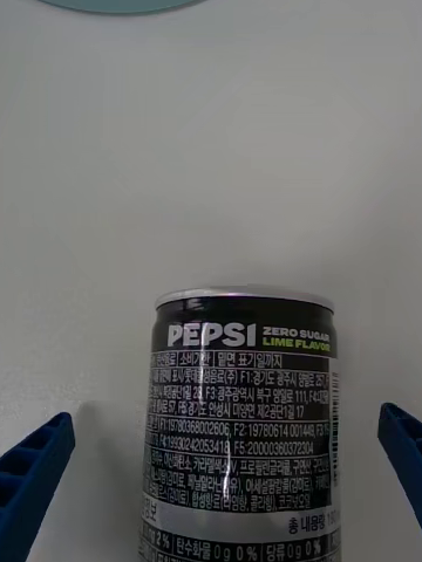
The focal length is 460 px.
From the lens, the can seen at column 245, row 464 is about 100 mm away.
Comparing how far the spot at column 28, row 214 and the spot at column 295, row 501 are from the camera, the farther is the spot at column 28, row 214.
Given the spot at column 55, row 317 and the spot at column 261, row 295, the farther one from the lens is the spot at column 55, row 317.
